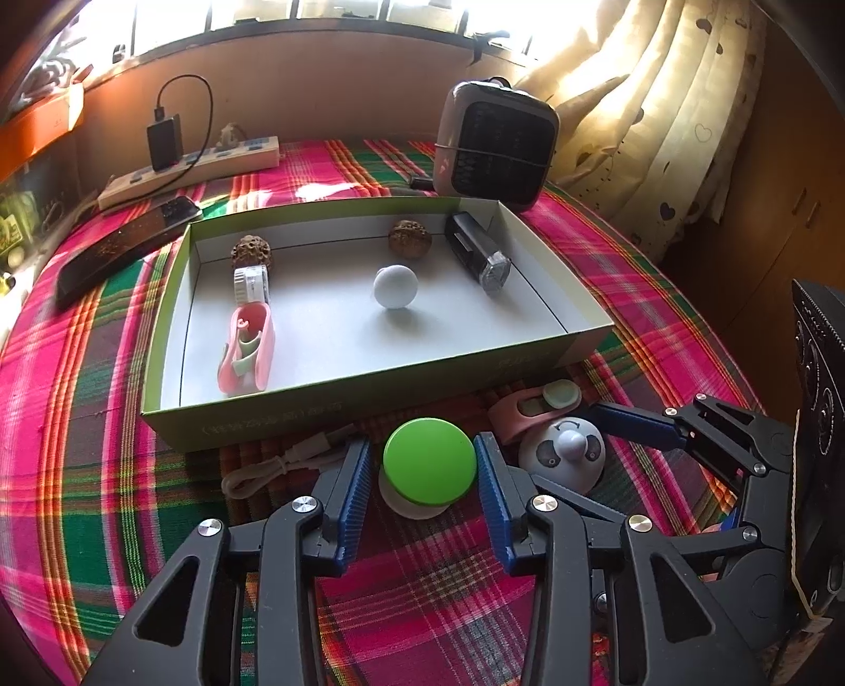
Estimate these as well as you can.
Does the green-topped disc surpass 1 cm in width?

Yep.

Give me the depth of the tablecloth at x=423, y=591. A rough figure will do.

Its depth is about 10 cm.

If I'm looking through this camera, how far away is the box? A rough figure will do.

Somewhere near 12 cm.

